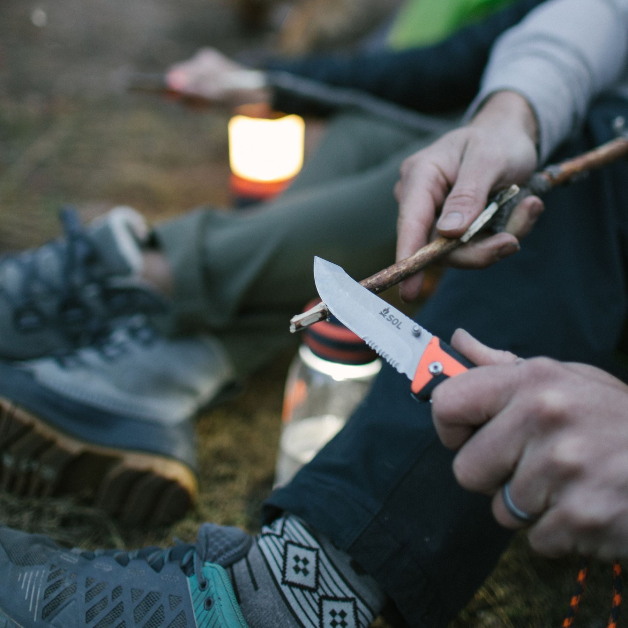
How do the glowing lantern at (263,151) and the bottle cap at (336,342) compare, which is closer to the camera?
the bottle cap
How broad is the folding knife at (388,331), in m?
0.027 m
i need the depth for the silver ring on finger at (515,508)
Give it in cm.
42.9 cm
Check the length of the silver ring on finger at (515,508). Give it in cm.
2.5 cm
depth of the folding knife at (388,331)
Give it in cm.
45.9 cm
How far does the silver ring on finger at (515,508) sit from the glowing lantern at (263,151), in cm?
70.0 cm
